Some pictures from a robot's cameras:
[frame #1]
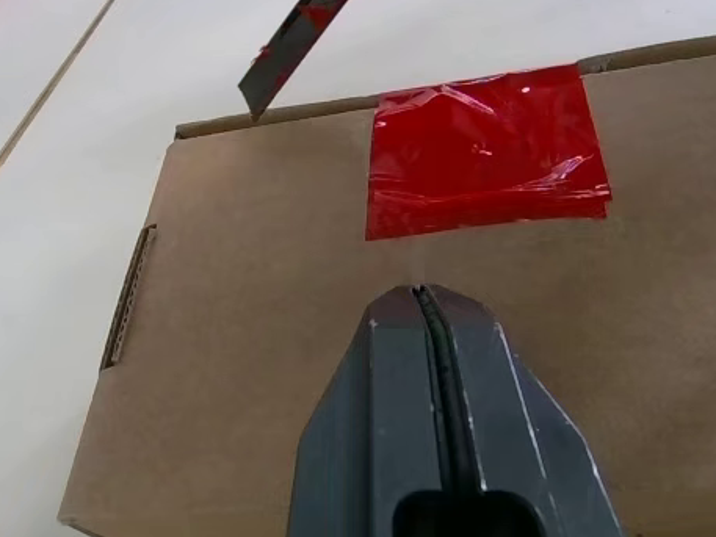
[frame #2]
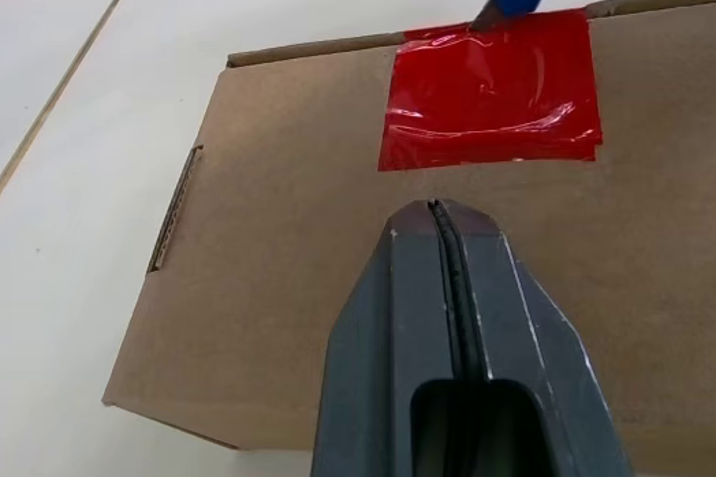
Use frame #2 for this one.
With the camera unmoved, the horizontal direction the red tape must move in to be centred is left.
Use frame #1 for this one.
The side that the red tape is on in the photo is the right.
